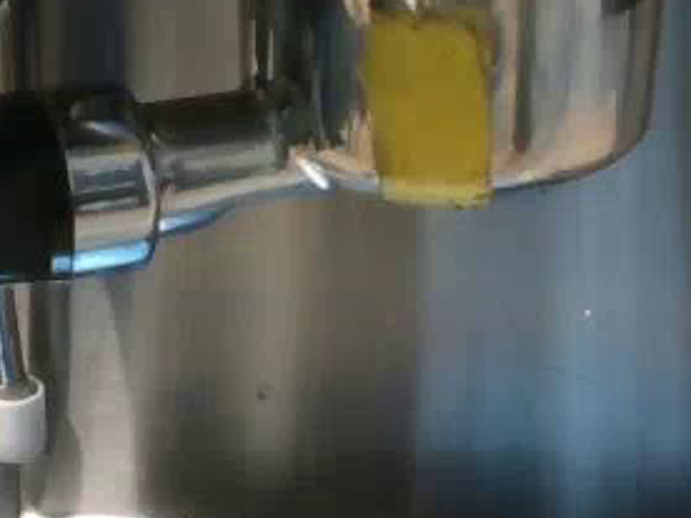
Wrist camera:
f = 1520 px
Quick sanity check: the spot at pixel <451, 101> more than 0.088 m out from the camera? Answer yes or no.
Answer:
yes
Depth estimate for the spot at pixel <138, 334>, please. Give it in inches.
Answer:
Somewhere near 11.9 in.
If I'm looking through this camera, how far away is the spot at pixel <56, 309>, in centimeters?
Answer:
Somewhere near 30.0 cm.
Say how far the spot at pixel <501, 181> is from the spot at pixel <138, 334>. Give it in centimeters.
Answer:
It's about 11.2 cm.
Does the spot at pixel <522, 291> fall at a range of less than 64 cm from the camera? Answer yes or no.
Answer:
yes
